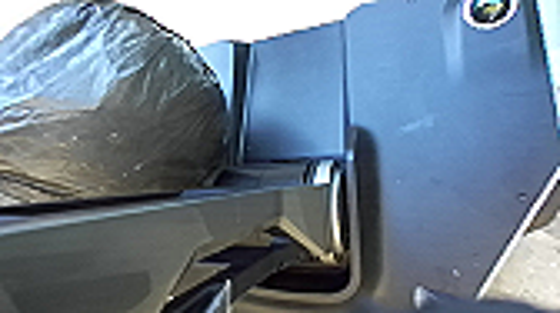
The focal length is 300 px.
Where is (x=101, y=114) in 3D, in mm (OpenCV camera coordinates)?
(-162, -38, 275)

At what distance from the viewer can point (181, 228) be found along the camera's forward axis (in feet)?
0.504

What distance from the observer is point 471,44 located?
1.246 ft

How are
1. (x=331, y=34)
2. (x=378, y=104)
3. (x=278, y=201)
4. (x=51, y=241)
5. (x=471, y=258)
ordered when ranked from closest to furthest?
(x=51, y=241), (x=278, y=201), (x=471, y=258), (x=378, y=104), (x=331, y=34)

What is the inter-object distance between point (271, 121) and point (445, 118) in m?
0.270

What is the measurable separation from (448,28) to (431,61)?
0.047 m

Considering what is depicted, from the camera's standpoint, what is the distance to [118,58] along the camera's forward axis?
284mm

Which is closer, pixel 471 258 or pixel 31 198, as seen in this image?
pixel 31 198

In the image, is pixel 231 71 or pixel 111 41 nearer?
pixel 111 41

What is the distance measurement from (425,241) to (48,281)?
36.8 centimetres

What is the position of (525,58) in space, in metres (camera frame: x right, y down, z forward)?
(0.292, -0.117, 0.356)

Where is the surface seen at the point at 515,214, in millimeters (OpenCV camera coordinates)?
(266, 66, 338)

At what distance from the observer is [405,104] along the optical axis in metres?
0.402

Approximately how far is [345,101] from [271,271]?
28.9 centimetres

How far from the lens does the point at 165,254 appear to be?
0.143 m

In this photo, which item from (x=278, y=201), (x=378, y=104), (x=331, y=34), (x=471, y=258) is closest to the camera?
(x=278, y=201)

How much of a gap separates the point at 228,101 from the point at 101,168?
297 millimetres

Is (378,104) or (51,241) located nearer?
(51,241)

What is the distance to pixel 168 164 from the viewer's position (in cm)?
32.8

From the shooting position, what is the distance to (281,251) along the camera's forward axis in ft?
0.907

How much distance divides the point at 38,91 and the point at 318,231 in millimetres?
291

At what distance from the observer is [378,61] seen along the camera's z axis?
43.1 centimetres

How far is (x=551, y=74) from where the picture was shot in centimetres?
34.4
